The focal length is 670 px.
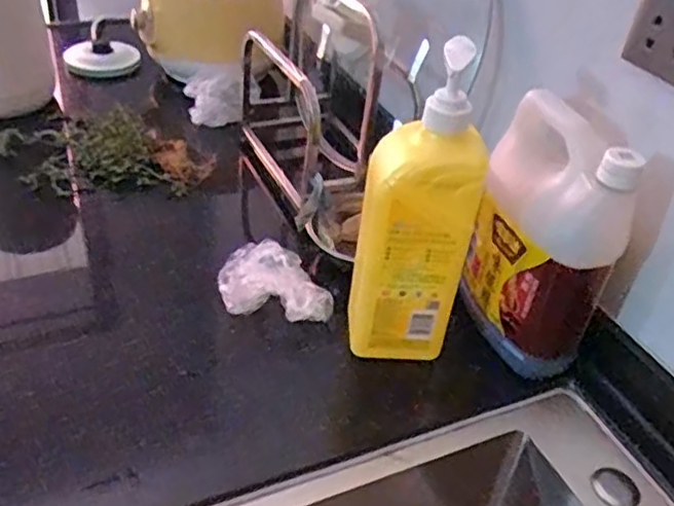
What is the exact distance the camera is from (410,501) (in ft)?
1.860

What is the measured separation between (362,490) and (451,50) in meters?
0.336

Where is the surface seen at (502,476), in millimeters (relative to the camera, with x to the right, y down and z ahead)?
(151, 203, 612)

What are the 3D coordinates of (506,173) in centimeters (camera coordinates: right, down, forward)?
(15.0, -7.1, 59.8)

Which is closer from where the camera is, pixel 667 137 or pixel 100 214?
pixel 667 137

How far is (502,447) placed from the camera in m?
0.580

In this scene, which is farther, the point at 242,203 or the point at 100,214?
the point at 242,203

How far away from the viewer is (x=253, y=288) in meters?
0.626

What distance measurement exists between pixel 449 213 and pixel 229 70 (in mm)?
539

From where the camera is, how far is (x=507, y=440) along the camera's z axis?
57.9 cm

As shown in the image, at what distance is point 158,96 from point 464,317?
690mm

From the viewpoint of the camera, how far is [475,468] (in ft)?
1.903

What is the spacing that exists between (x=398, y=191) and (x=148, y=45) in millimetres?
682

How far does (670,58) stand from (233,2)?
0.748 meters

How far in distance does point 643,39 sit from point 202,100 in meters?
0.583

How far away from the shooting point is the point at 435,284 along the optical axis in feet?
1.839

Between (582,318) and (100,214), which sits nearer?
(582,318)

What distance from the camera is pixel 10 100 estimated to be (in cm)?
98.8

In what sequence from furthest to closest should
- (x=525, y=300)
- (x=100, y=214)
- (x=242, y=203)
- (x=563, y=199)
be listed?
1. (x=242, y=203)
2. (x=100, y=214)
3. (x=525, y=300)
4. (x=563, y=199)

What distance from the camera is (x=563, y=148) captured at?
1.785 feet

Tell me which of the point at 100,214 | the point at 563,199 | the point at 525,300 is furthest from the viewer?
the point at 100,214

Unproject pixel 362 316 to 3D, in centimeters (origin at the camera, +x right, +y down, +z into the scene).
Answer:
(2.2, 5.6, 59.7)

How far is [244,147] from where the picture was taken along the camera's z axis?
3.100 ft
